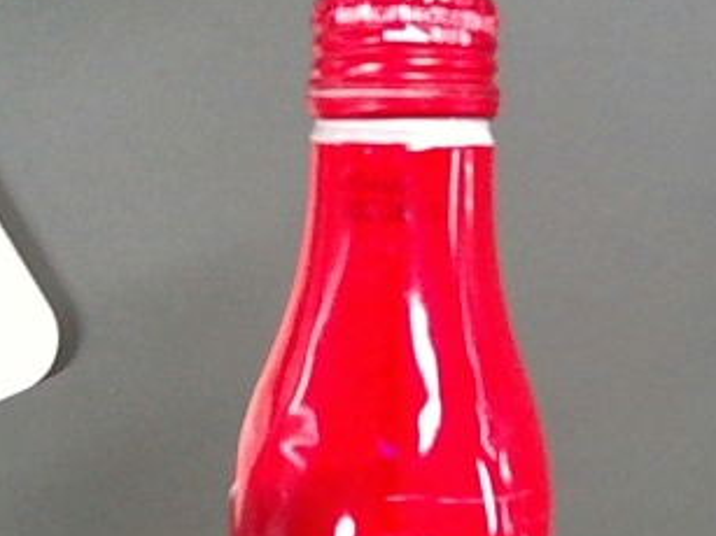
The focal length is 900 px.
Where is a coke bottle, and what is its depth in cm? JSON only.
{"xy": [390, 488], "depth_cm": 12.0}
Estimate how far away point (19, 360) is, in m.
0.48
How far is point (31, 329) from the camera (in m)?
0.48
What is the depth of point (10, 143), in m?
0.46
